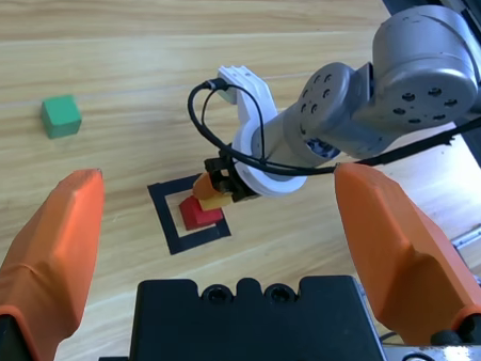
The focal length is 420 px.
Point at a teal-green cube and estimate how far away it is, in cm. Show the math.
Pixel: (61, 116)
Endpoints: (57, 97), (65, 135)
Apparent size = √((65 - 57)² + (135 - 97)²) = 39 px
Real size ≈ 5.1 cm
Distance = focal length · real size / apparent size = 420 · 5.1 / 39 = 54.9 cm
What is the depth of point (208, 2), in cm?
80.6
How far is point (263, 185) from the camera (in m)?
0.434
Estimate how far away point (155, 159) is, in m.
0.620
